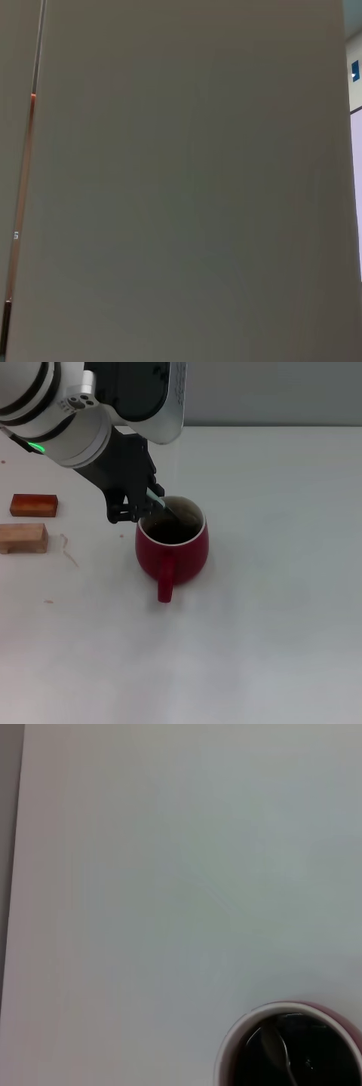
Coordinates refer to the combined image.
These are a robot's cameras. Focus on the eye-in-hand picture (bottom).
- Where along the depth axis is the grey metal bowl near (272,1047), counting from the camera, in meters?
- 0.28 m
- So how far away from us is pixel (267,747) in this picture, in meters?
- 0.40 m
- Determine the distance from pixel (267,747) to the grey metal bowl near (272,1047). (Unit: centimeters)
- 25 cm
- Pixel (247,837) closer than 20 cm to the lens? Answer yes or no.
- No
